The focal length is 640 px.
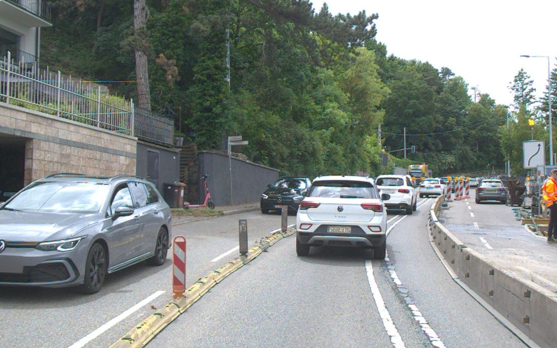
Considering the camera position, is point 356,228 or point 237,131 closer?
point 356,228

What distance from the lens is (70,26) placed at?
41715mm

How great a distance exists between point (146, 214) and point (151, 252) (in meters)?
0.59

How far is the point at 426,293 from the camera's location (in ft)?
28.7

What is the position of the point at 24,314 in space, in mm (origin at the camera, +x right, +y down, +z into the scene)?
(-2803, 1473, 7175)

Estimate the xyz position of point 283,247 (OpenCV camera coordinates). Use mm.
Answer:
(103, 1542, 14236)

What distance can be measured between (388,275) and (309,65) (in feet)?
88.9

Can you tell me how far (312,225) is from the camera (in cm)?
1166

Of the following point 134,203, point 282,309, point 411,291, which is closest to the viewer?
point 282,309

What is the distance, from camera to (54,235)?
8.15 m

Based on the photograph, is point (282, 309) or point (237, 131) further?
point (237, 131)

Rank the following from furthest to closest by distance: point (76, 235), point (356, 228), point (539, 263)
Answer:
point (539, 263), point (356, 228), point (76, 235)

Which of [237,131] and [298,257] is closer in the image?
[298,257]

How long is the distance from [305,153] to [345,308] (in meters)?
34.0

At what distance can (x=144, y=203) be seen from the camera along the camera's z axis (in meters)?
10.4

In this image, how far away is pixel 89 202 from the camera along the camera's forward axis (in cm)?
1061

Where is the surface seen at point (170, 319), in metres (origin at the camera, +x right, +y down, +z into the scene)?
(-1.12, 1.43, 6.67)

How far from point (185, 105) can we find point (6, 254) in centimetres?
2863

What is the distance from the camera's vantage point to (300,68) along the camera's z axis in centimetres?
4018

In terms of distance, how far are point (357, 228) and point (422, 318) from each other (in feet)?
14.5

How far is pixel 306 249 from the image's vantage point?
12060mm

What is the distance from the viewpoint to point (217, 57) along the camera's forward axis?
94.7ft

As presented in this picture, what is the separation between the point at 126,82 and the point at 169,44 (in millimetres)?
8657
